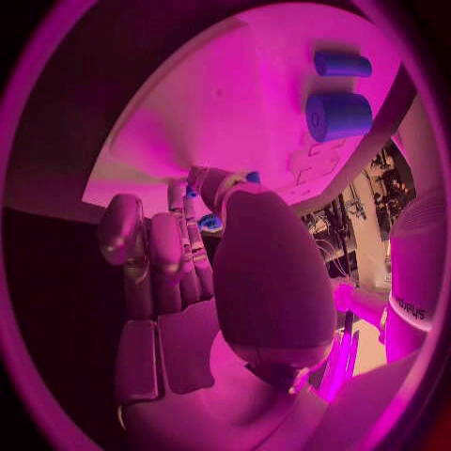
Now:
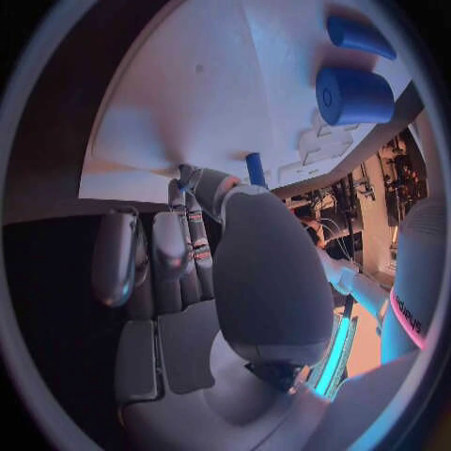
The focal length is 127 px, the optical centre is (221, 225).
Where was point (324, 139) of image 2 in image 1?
[314, 158]
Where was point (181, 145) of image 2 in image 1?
[190, 157]
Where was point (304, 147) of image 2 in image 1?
[297, 166]
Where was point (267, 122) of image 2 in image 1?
[265, 143]
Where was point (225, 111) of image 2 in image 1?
[231, 129]
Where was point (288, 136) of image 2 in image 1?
[283, 157]
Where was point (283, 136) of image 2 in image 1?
[278, 157]
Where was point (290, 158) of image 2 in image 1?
[285, 179]
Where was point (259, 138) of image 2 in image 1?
[258, 158]
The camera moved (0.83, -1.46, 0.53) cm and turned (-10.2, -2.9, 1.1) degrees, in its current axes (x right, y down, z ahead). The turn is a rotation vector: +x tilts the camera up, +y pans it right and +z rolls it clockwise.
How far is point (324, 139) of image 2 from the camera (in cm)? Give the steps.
In image 1: (314, 158)
Lens distortion: too large to triangulate
Depth ≈ 10.0 cm
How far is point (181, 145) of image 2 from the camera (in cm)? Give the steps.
In image 1: (190, 157)
Lens distortion: too large to triangulate
Depth ≈ 9.0 cm
